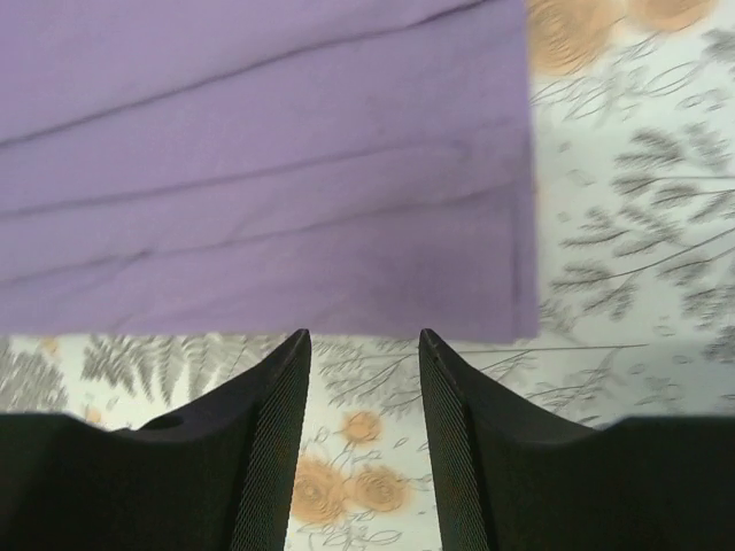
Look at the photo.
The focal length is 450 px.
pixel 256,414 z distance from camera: 3 in
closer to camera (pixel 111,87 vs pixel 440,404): pixel 440,404
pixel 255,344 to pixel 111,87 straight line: 6 in
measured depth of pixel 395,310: 9 in
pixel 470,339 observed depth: 9 in
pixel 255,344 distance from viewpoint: 10 in
